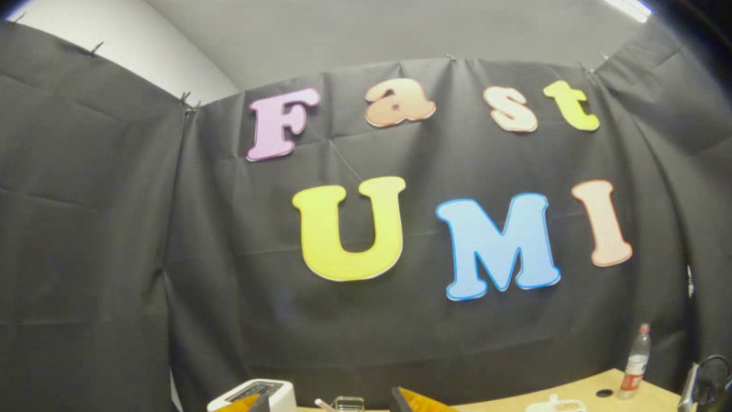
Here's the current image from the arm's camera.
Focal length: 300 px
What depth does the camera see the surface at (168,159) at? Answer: 103.0 centimeters
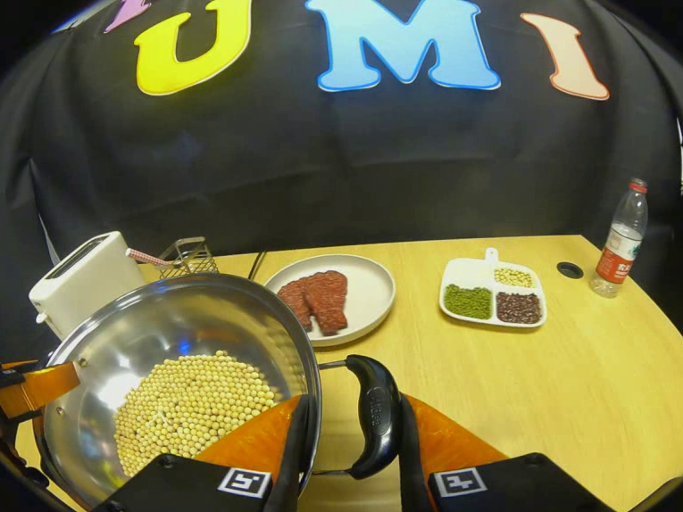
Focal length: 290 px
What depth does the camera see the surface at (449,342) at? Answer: 33.3 centimeters
